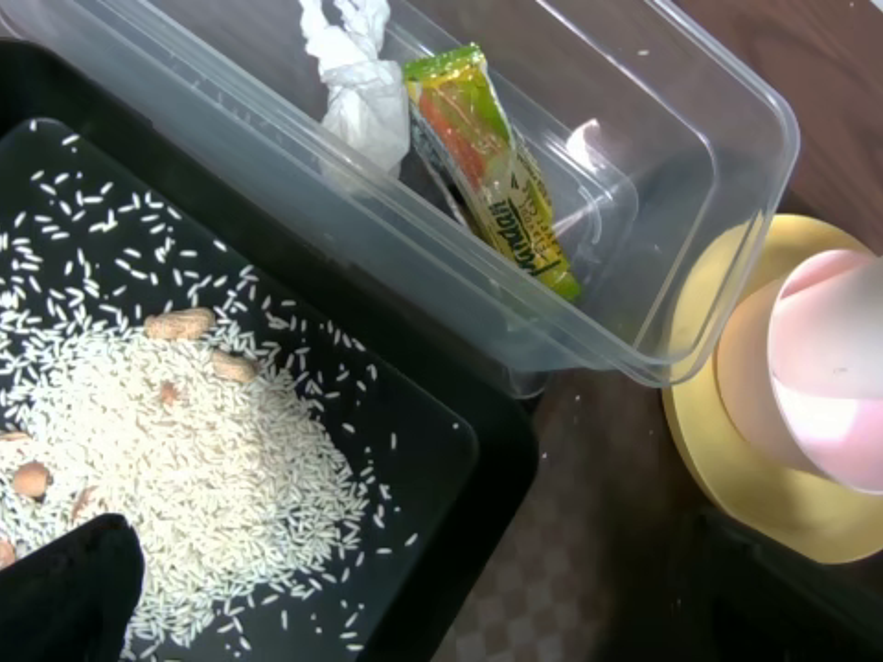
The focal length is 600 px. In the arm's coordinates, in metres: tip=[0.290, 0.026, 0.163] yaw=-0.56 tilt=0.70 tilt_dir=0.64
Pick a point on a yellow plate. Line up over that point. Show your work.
Yellow plate: pixel (832, 523)
Spot straight below the gripper: (283, 480)
Offset right in the picture: about 0.287 m
Offset up in the picture: about -0.022 m
Picture right, in the arm's axes = (cos(yaw), sin(yaw)) = (cos(-0.56), sin(-0.56)) = (0.847, -0.531)
Picture up, in the arm's axes = (-sin(yaw), cos(yaw)) = (0.531, 0.847)
Move = offset right * picture right + offset up * picture up = 0.287 * (0.847, -0.531) + (-0.022) * (0.531, 0.847) = (0.231, -0.171) m
New position = tip + move = (0.290, 0.026) + (0.231, -0.171) = (0.521, -0.145) m
Distance to move = sqrt(0.231^2 + (-0.171)^2) = 0.287 m
Lined up already (within 0.02 m)? 0.287 >= 0.02, so no
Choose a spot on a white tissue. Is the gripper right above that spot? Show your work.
White tissue: pixel (366, 118)
Spot straight below the gripper: (283, 480)
Offset right in the picture: about 0.024 m
Offset up in the picture: about 0.152 m
Picture right, in the arm's axes = (cos(yaw), sin(yaw)) = (cos(-0.56), sin(-0.56)) = (0.847, -0.531)
Picture up, in the arm's axes = (-sin(yaw), cos(yaw)) = (0.531, 0.847)
Move = offset right * picture right + offset up * picture up = 0.024 * (0.847, -0.531) + 0.152 * (0.531, 0.847) = (0.101, 0.116) m
New position = tip + move = (0.290, 0.026) + (0.101, 0.116) = (0.391, 0.142) m
Distance to move = sqrt(0.101^2 + 0.116^2) = 0.154 m
Lined up (within 0.02 m)? 0.154 >= 0.02, so no
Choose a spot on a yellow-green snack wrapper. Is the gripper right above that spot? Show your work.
Yellow-green snack wrapper: pixel (481, 157)
Spot straight below the gripper: (283, 480)
Offset right in the picture: about 0.082 m
Offset up in the picture: about 0.148 m
Picture right, in the arm's axes = (cos(yaw), sin(yaw)) = (cos(-0.56), sin(-0.56)) = (0.847, -0.531)
Picture up, in the arm's axes = (-sin(yaw), cos(yaw)) = (0.531, 0.847)
Move = offset right * picture right + offset up * picture up = 0.082 * (0.847, -0.531) + 0.148 * (0.531, 0.847) = (0.148, 0.082) m
New position = tip + move = (0.290, 0.026) + (0.148, 0.082) = (0.438, 0.108) m
Distance to move = sqrt(0.148^2 + 0.082^2) = 0.169 m
Lined up (within 0.02 m)? 0.169 >= 0.02, so no
